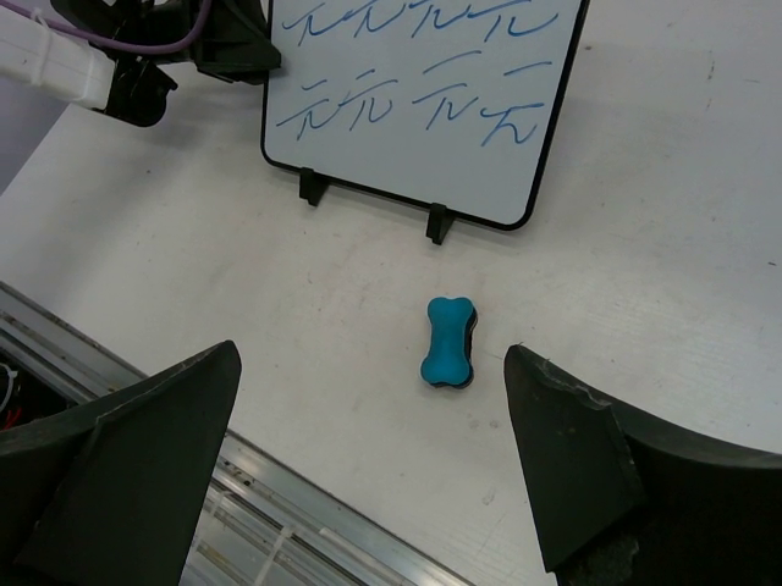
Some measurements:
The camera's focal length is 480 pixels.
**If the gripper moved a little to the right in this view, would it get closer to the blue eraser?**
yes

**In the camera image, which side of the blue eraser, left or right, is the one farther from the gripper?**
right

